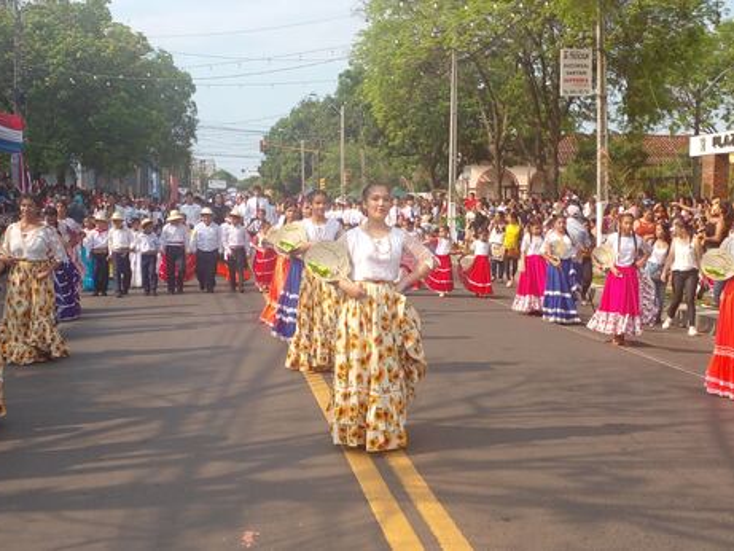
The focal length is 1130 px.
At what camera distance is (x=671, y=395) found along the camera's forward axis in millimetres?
9932

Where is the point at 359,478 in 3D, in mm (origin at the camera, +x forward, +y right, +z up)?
(6678, -46, -1198)

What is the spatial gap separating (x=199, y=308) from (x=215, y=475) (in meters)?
12.1

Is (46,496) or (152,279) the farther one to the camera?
(152,279)

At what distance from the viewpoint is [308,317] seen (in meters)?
11.7

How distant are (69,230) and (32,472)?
13.6 m

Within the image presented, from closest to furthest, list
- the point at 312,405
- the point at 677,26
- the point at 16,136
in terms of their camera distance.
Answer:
1. the point at 312,405
2. the point at 16,136
3. the point at 677,26

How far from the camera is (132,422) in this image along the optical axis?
336 inches

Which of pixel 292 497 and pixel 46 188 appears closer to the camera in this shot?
pixel 292 497

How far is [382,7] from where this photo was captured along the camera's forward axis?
130ft

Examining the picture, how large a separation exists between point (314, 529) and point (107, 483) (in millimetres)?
1606

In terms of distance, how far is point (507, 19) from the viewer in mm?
33266

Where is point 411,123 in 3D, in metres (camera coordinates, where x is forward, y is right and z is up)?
(58.03, 2.29, 7.80)

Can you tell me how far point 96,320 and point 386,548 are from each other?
12.4 m

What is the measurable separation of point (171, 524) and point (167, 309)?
1310 cm

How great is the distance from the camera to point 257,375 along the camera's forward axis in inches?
433

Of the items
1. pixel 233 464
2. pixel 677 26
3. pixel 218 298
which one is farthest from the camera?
pixel 677 26

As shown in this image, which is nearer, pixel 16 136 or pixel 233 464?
pixel 233 464

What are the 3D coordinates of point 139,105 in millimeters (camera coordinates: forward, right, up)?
(53732, -10760, 8018)

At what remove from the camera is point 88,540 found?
5509mm

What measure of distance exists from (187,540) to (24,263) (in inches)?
294

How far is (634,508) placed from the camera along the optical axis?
5999 millimetres

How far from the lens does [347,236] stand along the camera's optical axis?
7731mm
